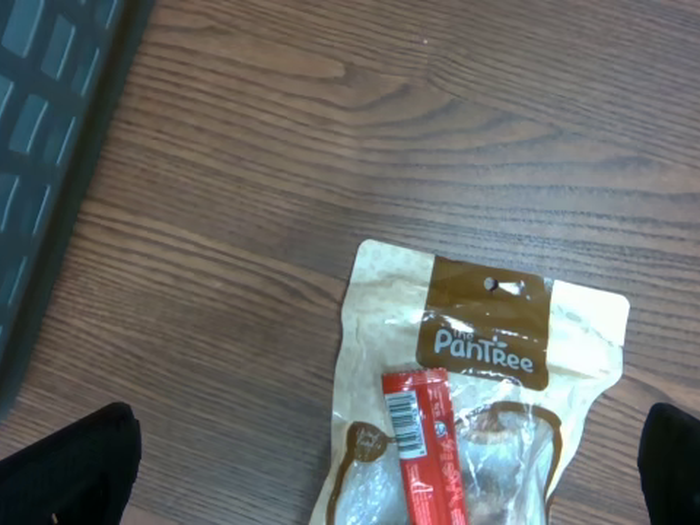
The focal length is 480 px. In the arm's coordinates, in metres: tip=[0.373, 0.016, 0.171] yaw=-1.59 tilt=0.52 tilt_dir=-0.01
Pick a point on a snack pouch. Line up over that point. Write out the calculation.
Snack pouch: at (521, 330)
Where the gripper would land: (382, 346)
Offset right in the image ≈ 0.076 m
Offset up in the image ≈ 0.008 m
Image right, in the arm's axes = (cos(yaw), sin(yaw)) = (cos(-1.59), sin(-1.59)) = (-0.019, -1.000)
Image up, in the arm's axes = (-sin(yaw), cos(yaw)) = (1.000, -0.019)
Move = offset right * image right + offset up * image up = 0.076 * (-0.019, -1.000) + 0.008 * (1.000, -0.019) = (0.007, -0.076) m
New position = tip + move = (0.373, 0.016) + (0.007, -0.076) = (0.380, -0.060) m
Length of the move = sqrt(0.007^2 + (-0.076)^2) = 0.076 m
Lined up already (within 0.02 m)? 0.076 >= 0.02, so no
